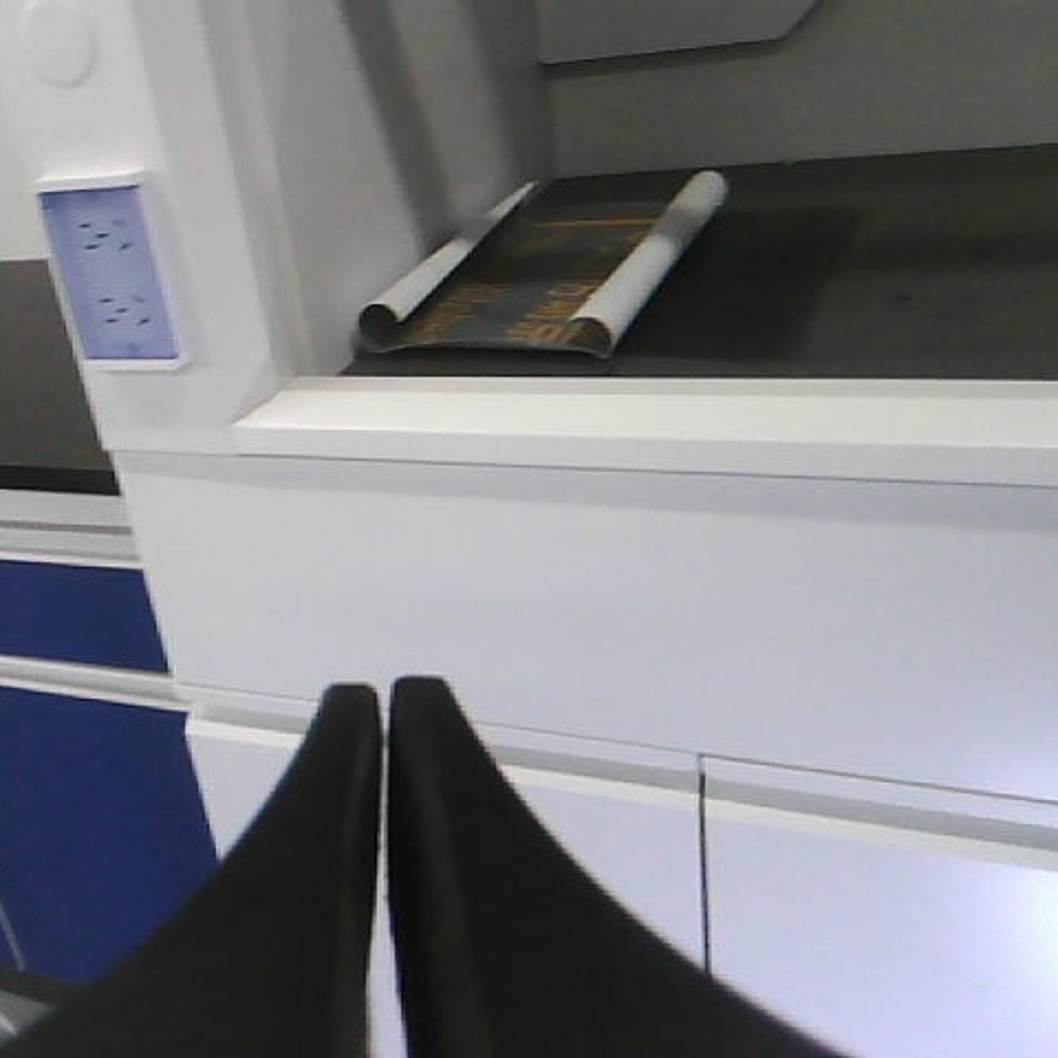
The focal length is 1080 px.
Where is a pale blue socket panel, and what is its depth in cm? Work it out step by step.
Location: (111, 274)
Endpoints: (86, 187), (129, 358)
Size in pixels = sqrt((129 - 86)^2 + (358 - 187)^2) = 176 px
True size: about 9.5 cm
Distance from the camera = focal length * true size / size in pixels = 1080 * 9.5 / 176 = 58.3 cm
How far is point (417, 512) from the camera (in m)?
0.604
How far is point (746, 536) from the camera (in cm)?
54.3
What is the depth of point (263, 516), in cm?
64.3
